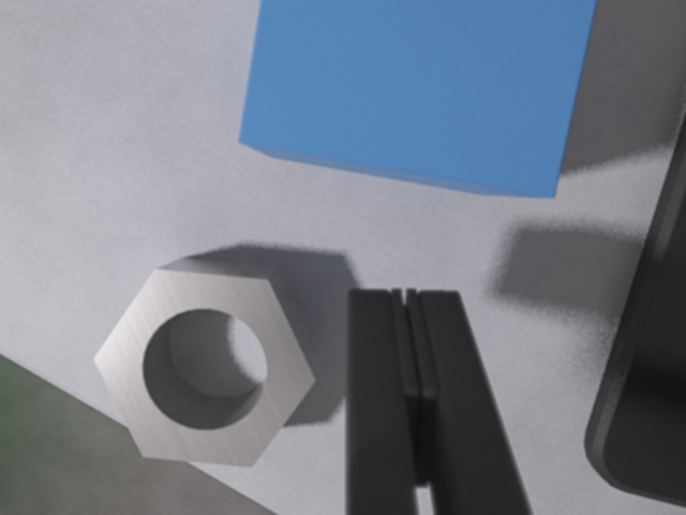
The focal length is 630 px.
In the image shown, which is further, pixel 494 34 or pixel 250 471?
pixel 250 471

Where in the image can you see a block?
(420, 89)

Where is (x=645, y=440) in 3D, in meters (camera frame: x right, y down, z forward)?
(0.066, 0.040, 0.139)

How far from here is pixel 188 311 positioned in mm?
144

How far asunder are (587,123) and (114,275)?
0.365 ft

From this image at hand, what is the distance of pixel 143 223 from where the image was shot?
0.14m

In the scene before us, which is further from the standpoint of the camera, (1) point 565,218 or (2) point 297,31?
(1) point 565,218

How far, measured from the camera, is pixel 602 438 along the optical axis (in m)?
0.14

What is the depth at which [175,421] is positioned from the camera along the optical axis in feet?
0.41

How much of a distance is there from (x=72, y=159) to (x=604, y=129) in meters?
0.12

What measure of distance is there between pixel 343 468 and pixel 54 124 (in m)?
0.10

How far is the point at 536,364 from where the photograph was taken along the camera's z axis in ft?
0.48

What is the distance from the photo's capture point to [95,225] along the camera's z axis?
0.14 meters

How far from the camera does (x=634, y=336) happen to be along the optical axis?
137 mm

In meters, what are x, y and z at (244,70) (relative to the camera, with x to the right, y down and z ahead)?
(-0.022, -0.041, 0.138)

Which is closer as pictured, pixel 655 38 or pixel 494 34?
pixel 494 34

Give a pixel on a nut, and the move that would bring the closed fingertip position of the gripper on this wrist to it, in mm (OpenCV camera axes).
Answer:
(179, 406), offset (-44, 20, 30)

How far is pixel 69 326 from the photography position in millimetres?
144
